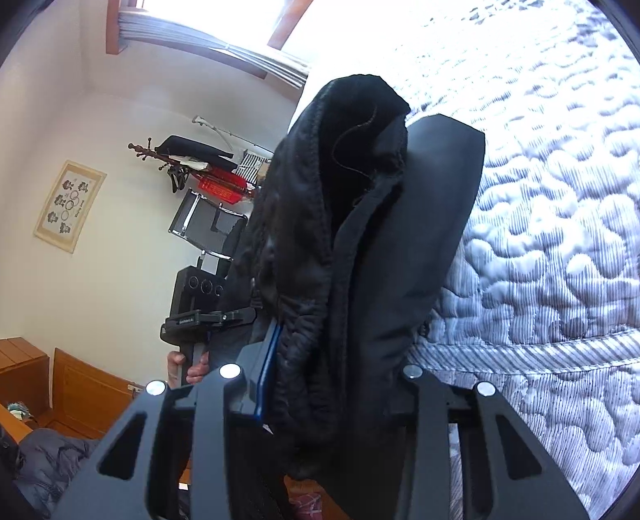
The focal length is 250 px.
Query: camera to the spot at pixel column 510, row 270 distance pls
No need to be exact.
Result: 12 cm.
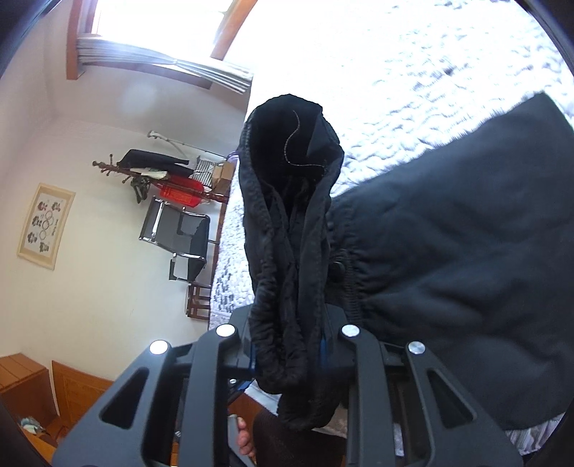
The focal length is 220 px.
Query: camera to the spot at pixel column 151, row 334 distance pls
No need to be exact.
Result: 174 cm.
